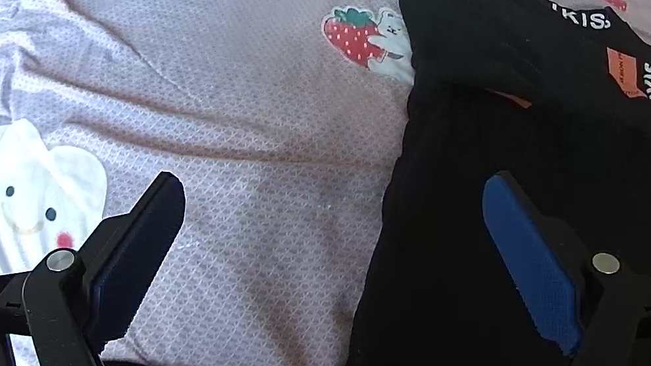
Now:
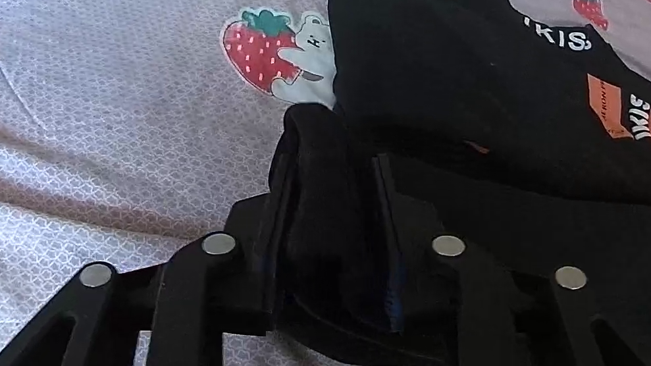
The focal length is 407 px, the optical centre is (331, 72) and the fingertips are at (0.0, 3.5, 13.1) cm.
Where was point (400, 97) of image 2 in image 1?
[463, 67]
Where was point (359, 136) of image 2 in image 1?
[435, 95]
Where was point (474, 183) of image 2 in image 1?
[521, 125]
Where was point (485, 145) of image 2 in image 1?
[528, 100]
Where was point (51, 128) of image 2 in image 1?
[206, 101]
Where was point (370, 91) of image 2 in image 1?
[440, 64]
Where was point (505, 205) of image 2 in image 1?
[544, 140]
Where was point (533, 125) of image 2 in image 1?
[561, 86]
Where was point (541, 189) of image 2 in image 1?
[571, 133]
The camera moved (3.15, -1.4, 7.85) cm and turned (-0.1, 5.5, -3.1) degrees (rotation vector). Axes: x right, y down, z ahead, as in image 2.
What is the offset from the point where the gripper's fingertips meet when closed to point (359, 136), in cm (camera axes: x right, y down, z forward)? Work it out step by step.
Match in image 1: (435, 95)
Lens distortion: small
With the camera's turn undone = (435, 95) rotated by (0.1, -5.5, 3.1) degrees = (393, 98)
Parallax in y = 98 - 136 = -38 px
Pixels from centre = 98 - 72 = 26 px
Depth = (focal length · move down - pixels from centre · move ahead) / parallax = (407 · (-1.4) - 26 · 7.85) / (-38) = (-569.8 - 204.1) / (-38) = -773.9 / (-38) = 20.4 cm
Right of the camera = (x - centre x) · depth / focal length = (359 - 331) · 20.4 / 407 = 1.4 cm
Down from the camera = (y - centre y) · depth / focal length = (136 - 72) · 20.4 / 407 = 3.2 cm
From the fingertips = (right, down, depth) - fingertips = (1.4, 3.2, 20.4) - (0.0, 3.5, 13.1) = (1.4, -0.3, 7.3) cm
Between the fingers? no
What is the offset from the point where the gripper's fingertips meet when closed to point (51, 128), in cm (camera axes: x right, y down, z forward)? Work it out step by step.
Match in image 1: (206, 101)
Lens distortion: too large to triangulate
Depth ≈ 15.9 cm
Right of the camera ≈ -13.3 cm
Down from the camera ≈ 2.7 cm
From the fingertips = (right, down, depth) - fingertips = (-13.3, 2.7, 15.9) - (0.0, 3.5, 13.1) = (-13.3, -0.8, 2.8) cm
Between the fingers? no
